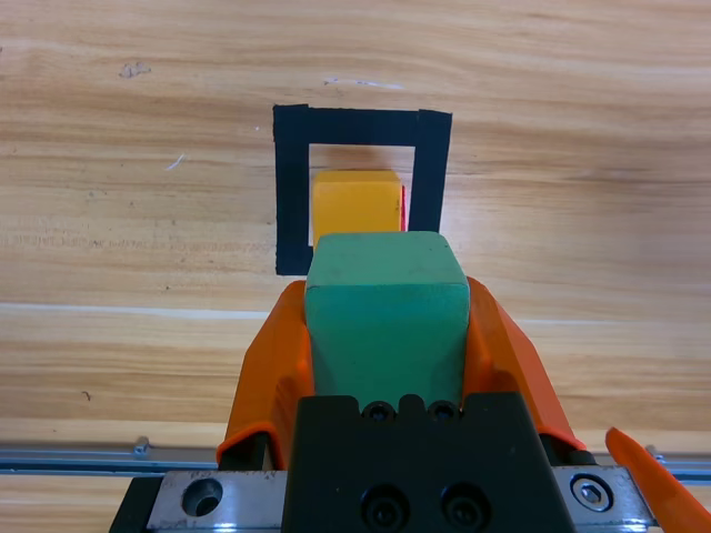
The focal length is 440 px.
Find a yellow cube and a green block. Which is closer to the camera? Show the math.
Yellow cube: pixel (353, 200), depth ≈ 19.0 cm
Green block: pixel (386, 293), depth ≈ 11.4 cm
Compare the depths: 11.4 < 19.0
Closer to the camera: green block
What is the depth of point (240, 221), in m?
0.272
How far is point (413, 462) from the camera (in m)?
0.069
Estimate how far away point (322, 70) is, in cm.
24.3
